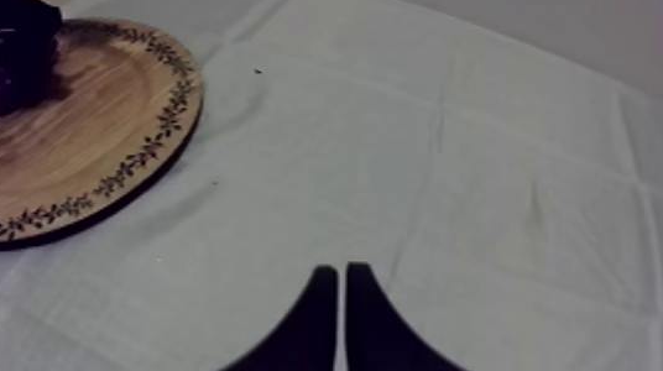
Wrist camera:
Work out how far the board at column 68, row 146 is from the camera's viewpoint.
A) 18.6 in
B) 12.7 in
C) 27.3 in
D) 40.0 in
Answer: B
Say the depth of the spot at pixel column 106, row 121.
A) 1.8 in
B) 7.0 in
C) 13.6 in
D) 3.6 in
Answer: C
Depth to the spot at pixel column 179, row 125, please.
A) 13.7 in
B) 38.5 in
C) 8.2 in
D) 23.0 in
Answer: A
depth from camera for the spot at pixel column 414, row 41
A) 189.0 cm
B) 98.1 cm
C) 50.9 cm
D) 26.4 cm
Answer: C
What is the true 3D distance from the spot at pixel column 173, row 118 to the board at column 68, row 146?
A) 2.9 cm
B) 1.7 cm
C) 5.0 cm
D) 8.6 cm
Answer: D
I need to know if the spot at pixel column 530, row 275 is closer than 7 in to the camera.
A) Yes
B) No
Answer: B
